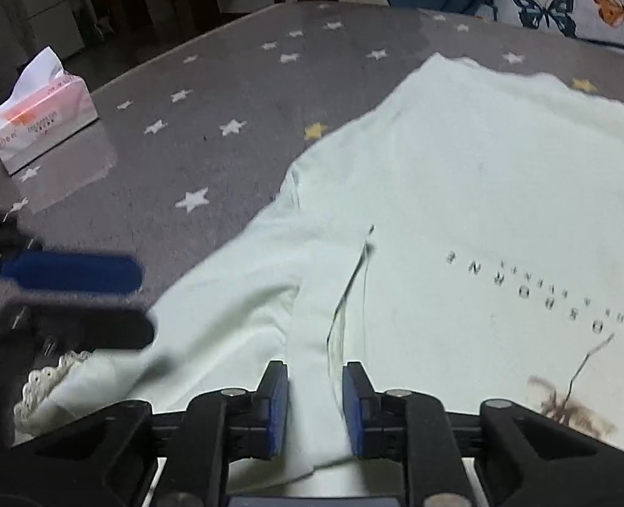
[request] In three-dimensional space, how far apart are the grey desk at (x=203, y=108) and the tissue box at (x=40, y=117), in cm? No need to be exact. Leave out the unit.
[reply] 18
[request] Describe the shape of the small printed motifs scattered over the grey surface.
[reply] They are five-pointed stars.
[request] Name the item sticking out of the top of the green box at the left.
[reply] The box is pink and white rather than green, and a white tissue sticks out of it.
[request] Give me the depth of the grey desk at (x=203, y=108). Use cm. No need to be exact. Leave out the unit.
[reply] 41
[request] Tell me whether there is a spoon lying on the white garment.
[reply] No, there isn't.
